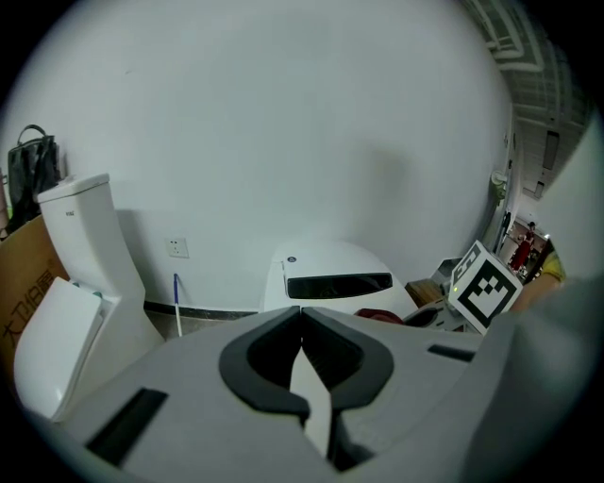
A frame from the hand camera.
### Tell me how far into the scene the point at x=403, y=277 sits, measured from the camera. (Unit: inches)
30.7

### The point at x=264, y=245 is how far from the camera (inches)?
18.6

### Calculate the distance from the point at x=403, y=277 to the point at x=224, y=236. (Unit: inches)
39.5

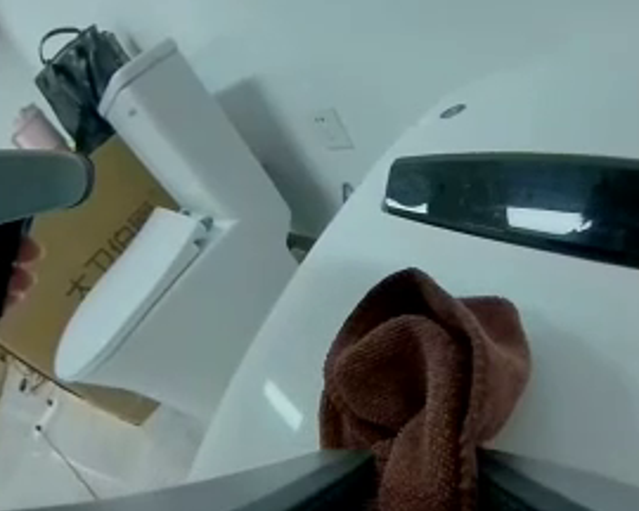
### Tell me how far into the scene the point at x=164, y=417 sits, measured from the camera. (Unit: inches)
41.6

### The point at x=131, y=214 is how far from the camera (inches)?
39.0

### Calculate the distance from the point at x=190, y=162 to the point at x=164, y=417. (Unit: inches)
32.1

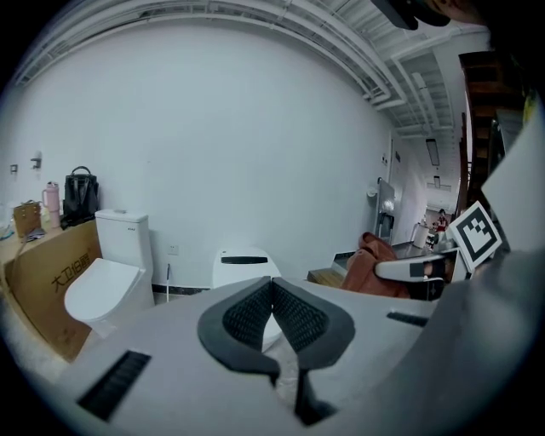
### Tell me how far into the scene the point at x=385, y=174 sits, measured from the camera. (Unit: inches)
60.9

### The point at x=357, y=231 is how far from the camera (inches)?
59.0

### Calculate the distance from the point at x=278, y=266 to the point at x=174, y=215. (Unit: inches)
37.9

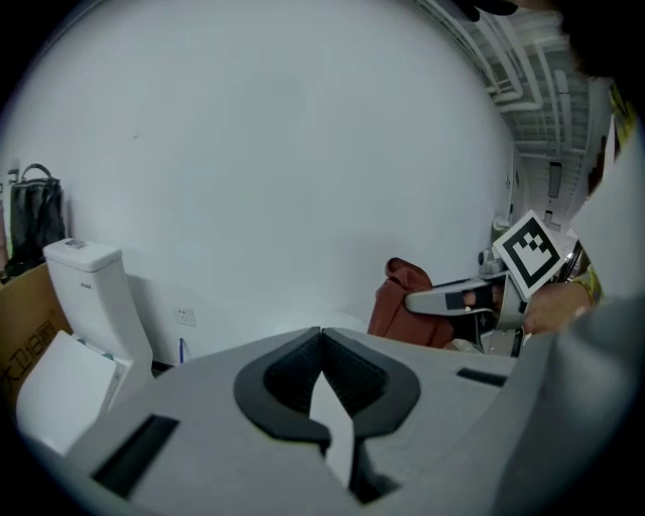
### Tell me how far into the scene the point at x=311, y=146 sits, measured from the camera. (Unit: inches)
15.5

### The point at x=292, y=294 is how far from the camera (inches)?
20.8

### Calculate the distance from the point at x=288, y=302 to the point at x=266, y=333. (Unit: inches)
6.6

